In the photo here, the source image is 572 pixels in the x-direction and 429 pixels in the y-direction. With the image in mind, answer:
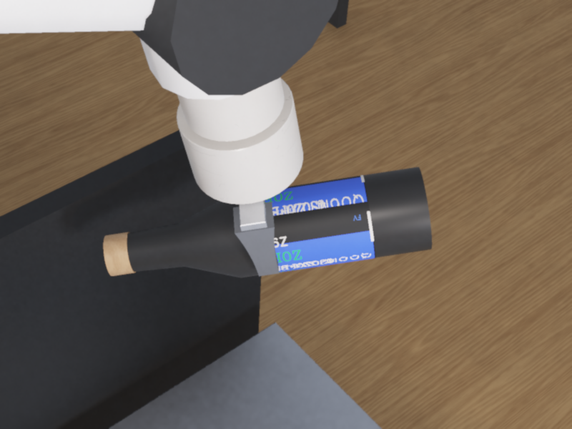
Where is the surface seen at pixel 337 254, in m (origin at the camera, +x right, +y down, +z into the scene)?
(0.036, 0.028, 0.676)

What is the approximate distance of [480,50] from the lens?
2382 millimetres

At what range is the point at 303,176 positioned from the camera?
6.700 feet

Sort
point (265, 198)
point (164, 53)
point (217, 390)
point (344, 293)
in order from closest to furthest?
point (164, 53) < point (265, 198) < point (217, 390) < point (344, 293)

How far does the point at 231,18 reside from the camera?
471mm

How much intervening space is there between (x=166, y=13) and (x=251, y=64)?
0.215ft

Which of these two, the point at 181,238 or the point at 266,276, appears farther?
the point at 266,276

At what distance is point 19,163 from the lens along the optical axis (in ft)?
6.655

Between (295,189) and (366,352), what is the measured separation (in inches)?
43.15

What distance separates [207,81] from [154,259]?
0.756 ft

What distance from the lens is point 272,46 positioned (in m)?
0.504

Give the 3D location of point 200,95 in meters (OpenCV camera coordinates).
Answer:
(-0.047, -0.066, 0.537)

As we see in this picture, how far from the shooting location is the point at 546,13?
250.7 centimetres

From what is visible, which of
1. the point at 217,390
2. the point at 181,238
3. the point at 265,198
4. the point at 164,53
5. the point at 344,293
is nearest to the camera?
the point at 164,53

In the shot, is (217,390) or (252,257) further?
(217,390)

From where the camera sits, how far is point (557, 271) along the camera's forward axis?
189.4cm

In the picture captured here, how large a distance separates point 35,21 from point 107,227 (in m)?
0.368

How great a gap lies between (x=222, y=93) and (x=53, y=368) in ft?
1.410

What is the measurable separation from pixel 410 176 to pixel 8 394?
1.306 feet

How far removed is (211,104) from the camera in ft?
1.824

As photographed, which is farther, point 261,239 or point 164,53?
point 261,239

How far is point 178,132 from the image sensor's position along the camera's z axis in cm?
79.3

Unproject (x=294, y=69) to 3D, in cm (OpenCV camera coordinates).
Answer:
(2.0, -34.4, 229.3)
